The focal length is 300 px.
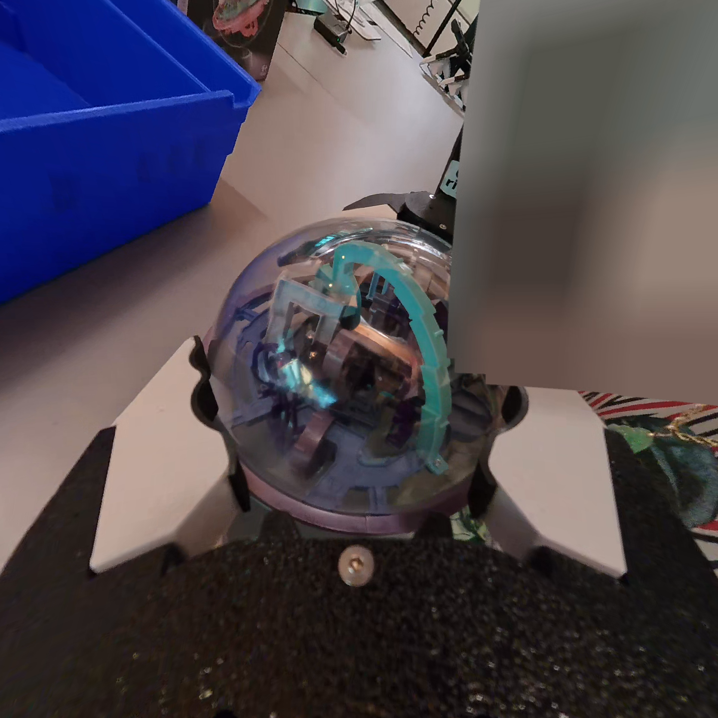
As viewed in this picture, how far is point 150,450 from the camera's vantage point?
0.244ft

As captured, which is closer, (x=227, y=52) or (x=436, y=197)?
(x=436, y=197)

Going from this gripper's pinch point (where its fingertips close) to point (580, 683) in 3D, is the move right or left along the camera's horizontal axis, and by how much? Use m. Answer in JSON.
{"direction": "right", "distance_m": 0.029}

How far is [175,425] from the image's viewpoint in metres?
0.081

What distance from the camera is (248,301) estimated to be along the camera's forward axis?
0.403 ft

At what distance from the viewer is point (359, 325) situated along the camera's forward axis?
0.364 feet

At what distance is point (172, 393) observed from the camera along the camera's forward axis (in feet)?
0.303

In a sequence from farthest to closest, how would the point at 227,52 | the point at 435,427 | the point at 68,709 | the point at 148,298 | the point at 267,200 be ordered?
the point at 227,52
the point at 267,200
the point at 148,298
the point at 435,427
the point at 68,709

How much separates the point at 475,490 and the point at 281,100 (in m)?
0.563

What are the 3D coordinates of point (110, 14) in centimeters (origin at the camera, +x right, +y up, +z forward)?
(-16.9, 23.5, 20.5)

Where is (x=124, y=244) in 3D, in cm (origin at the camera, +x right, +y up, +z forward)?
(-16.6, 8.1, 21.3)

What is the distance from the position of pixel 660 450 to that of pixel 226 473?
0.314m

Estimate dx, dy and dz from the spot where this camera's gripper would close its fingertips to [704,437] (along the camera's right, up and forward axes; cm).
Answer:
(24.9, -7.1, 6.4)

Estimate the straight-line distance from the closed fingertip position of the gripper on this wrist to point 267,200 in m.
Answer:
0.246

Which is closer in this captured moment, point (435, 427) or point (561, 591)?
point (561, 591)

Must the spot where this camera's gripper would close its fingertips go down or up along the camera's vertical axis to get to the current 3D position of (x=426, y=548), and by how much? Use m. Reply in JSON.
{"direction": "down", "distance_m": 0.047}

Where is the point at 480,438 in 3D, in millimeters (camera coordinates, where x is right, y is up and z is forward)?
(47, -30, 116)

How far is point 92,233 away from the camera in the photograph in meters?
0.177

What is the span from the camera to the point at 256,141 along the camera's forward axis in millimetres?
356

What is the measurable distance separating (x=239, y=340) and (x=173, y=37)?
241 mm

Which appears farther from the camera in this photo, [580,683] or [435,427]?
[435,427]

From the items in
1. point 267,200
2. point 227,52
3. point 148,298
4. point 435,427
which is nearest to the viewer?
point 435,427

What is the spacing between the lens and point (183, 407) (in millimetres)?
87

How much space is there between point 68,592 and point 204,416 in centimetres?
4.5

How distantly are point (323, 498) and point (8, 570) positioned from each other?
76mm

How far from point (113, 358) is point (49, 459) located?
0.059 metres

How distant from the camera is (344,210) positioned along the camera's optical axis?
0.213 metres
